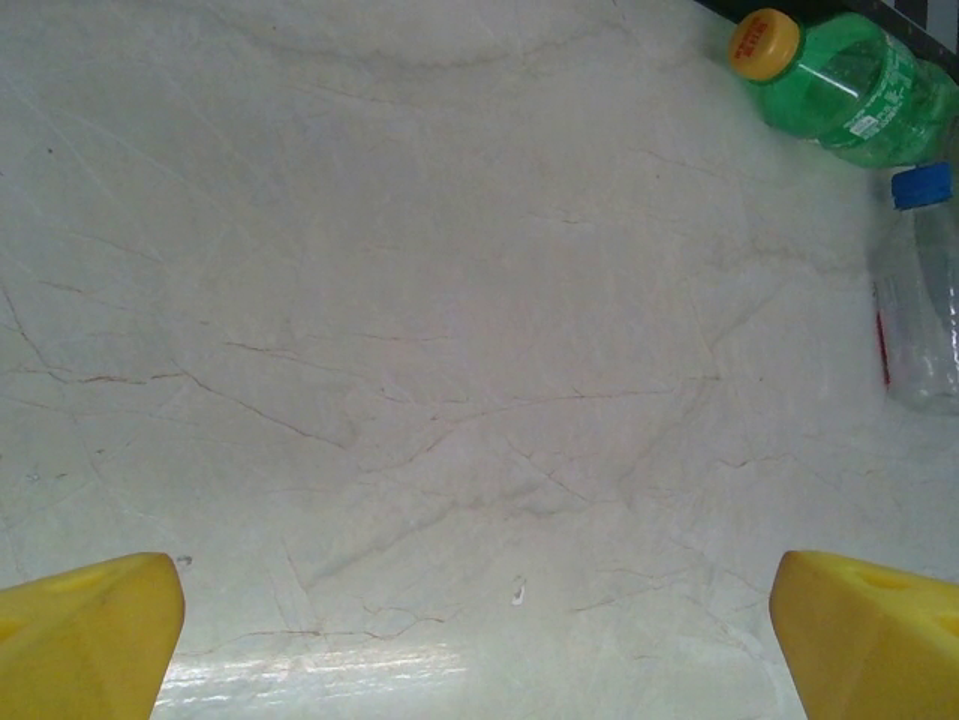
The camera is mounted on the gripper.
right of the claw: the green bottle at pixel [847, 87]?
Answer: Yep
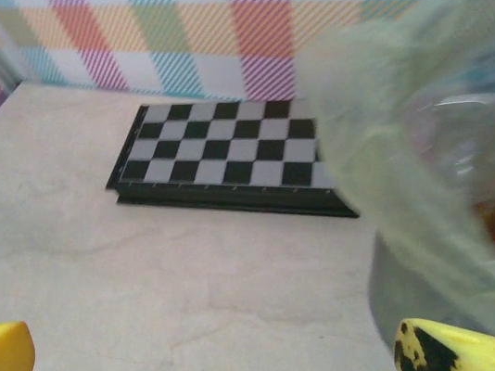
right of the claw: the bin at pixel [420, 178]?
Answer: Yep
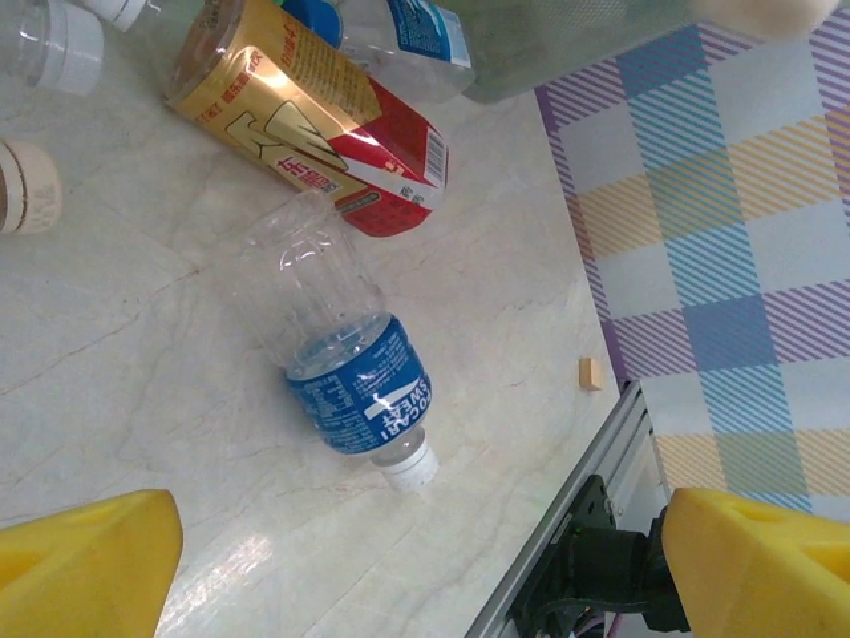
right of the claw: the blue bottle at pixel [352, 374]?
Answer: Nope
